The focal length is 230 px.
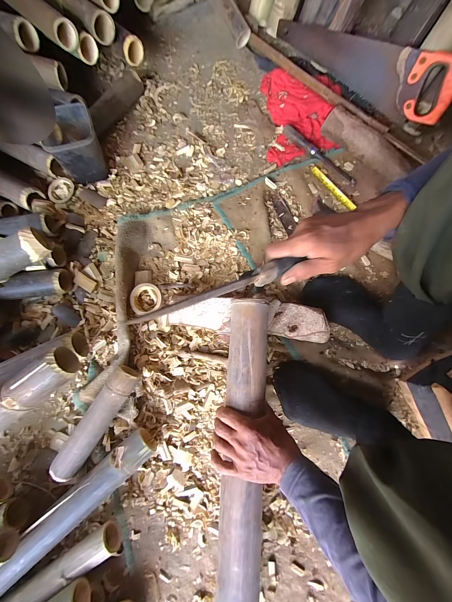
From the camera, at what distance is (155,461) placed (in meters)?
0.451

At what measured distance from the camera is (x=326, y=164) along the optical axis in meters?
0.619

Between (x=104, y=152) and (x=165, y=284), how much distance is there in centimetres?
42.4

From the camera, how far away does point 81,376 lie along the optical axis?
0.491 metres

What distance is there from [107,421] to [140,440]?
7.6cm

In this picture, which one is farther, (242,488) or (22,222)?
(22,222)

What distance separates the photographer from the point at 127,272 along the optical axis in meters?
0.515

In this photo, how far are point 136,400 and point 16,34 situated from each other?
91.8 centimetres

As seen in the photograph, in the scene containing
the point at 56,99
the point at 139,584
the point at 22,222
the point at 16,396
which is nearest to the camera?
the point at 16,396

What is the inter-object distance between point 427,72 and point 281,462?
860 mm

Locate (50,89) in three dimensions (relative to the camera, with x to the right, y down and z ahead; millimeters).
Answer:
(-446, -537, 572)

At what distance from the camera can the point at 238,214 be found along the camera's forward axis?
0.583 meters

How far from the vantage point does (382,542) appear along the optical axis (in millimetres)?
167

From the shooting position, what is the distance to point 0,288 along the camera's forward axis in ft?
1.561

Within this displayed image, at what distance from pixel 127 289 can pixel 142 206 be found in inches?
9.49

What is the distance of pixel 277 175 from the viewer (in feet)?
2.010

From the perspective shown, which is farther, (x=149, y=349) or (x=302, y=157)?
(x=302, y=157)

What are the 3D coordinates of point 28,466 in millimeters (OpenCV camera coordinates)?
(-405, 339, 442)

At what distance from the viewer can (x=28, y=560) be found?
35.9cm

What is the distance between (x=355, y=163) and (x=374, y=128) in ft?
0.246

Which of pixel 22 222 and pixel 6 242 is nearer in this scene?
pixel 6 242

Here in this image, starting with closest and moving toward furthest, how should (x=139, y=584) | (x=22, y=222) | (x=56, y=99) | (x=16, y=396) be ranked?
(x=16, y=396) < (x=139, y=584) < (x=22, y=222) < (x=56, y=99)

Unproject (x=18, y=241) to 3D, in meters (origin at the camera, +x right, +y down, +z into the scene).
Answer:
(-0.393, -0.113, 0.418)
